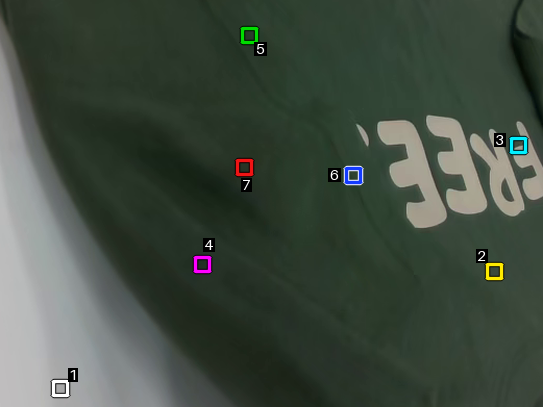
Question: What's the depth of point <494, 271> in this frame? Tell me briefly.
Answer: Point <494, 271> lies at roughly 318mm from the camera.

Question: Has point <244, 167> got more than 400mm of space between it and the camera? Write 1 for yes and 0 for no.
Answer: 0

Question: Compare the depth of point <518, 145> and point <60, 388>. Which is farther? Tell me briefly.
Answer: Of point <518, 145> and point <60, 388>, the one farther from the camera is point <518, 145>.

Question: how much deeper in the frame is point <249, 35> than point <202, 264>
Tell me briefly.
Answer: The extra depth of point <249, 35> over point <202, 264> is 55mm.

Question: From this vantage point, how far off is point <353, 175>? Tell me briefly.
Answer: Point <353, 175> is at a depth of 268mm.

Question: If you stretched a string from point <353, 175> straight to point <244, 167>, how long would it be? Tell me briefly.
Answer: The straight-line distance between point <353, 175> and point <244, 167> is 63mm.

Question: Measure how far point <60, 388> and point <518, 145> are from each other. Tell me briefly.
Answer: Measured point to point, point <60, 388> and point <518, 145> are 300mm apart.

